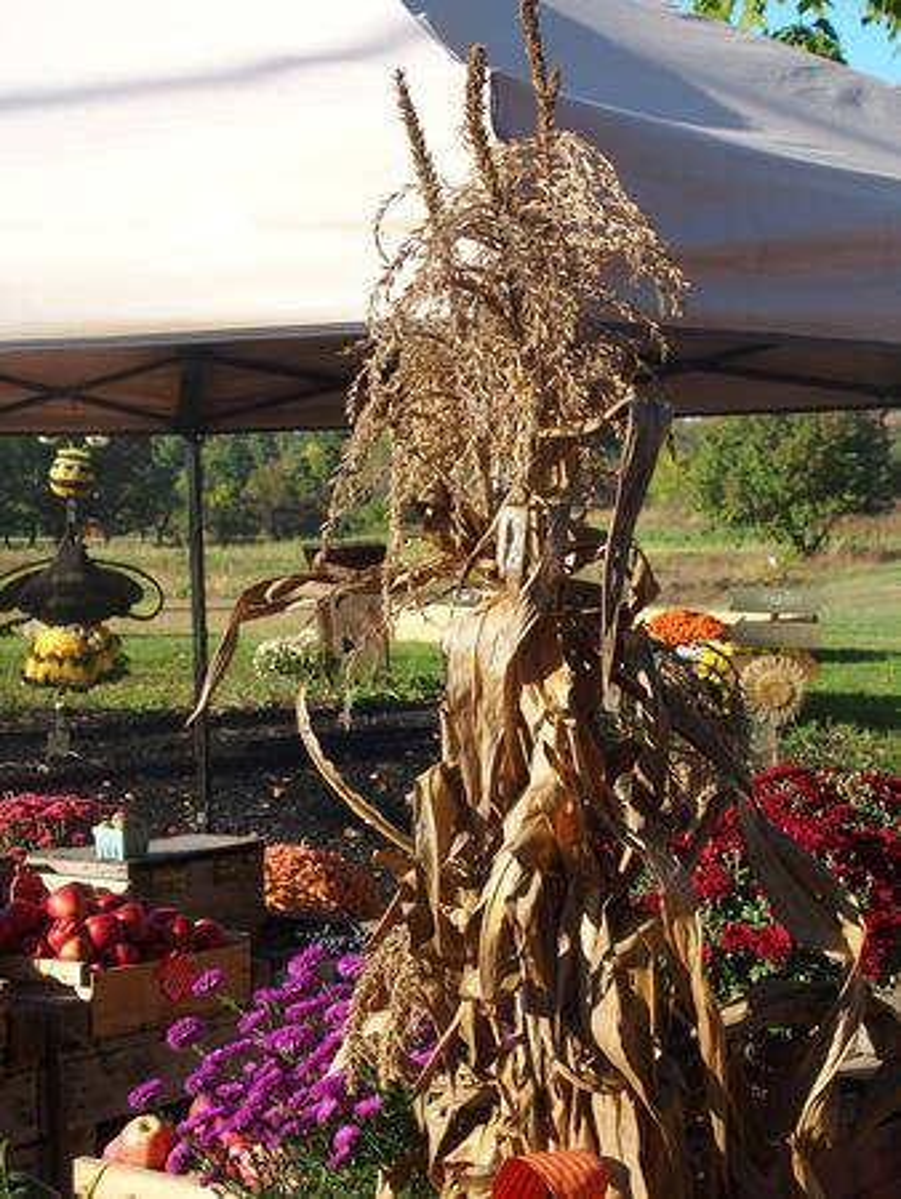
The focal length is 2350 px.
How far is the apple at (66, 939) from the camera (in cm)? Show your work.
Opposite edges: (63, 918), (63, 959)
Physical size ≈ 8.4 cm
Size in pixels = 959 − 918 = 41 px
Depth = focal length × physical size / size in pixels = 2350 × 8.4 / 41 = 481.5 cm
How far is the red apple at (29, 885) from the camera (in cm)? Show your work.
Opposite edges: (10, 892), (48, 892)
Physical size ≈ 8.3 cm
Size in pixels = 48 − 10 = 38 px
Depth = focal length × physical size / size in pixels = 2350 × 8.3 / 38 = 513.3 cm
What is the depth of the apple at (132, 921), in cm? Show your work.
Opposite edges: (133, 900), (133, 942)
Physical size ≈ 9.1 cm
Size in pixels = 942 − 900 = 42 px
Depth = focal length × physical size / size in pixels = 2350 × 9.1 / 42 = 509.2 cm
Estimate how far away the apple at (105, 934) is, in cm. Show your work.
Opposite edges: (86, 932), (121, 932)
Physical size ≈ 7.3 cm
Size in pixels = 121 − 86 = 35 px
Depth = focal length × physical size / size in pixels = 2350 × 7.3 / 35 = 490.1 cm
